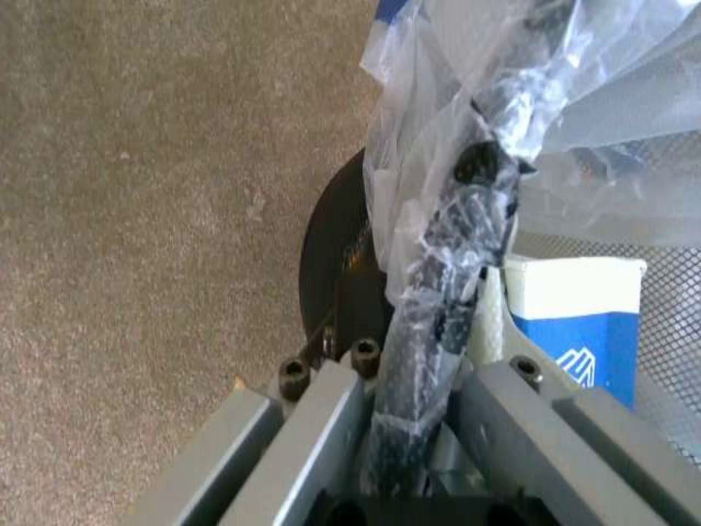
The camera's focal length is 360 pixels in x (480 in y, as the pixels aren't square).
Which lies at the greater depth: the point at (300, 85) or the point at (126, 212)? Tell me briefly.

Farther: the point at (300, 85)

I'd like to know the distance between the point at (104, 502) and the point at (112, 113). Tell me briefly.

It's about 223 mm.

How far away from the viewer does the point at (112, 113) sit? Tell me briefly.

Close to 279 mm.

Give me the depth of the point at (90, 282). Tell me briefly.

265 mm from the camera.

